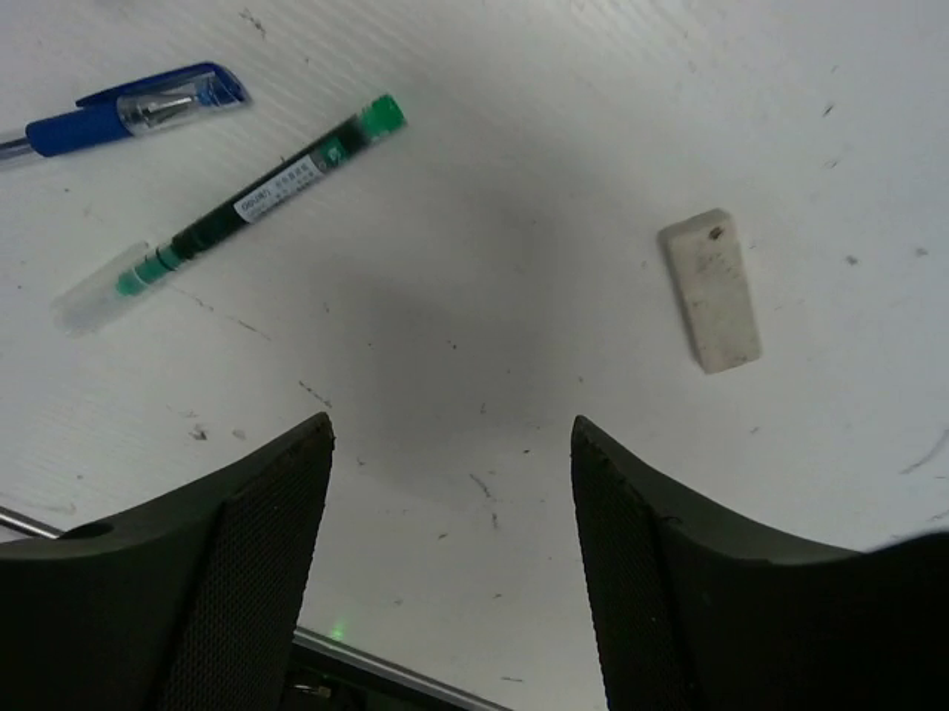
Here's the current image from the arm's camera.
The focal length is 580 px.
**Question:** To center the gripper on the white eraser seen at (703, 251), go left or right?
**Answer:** right

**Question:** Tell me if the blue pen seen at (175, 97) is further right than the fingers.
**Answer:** No

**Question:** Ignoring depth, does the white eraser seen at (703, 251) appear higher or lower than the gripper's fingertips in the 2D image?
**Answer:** In the 2D image, the white eraser seen at (703, 251) appears higher than the gripper's fingertips.

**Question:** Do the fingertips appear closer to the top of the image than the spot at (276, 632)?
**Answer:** Yes.

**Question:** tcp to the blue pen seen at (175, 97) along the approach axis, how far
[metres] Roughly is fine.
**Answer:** Close to 0.08 metres.

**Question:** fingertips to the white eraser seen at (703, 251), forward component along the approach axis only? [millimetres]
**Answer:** The white eraser seen at (703, 251): 59 millimetres.

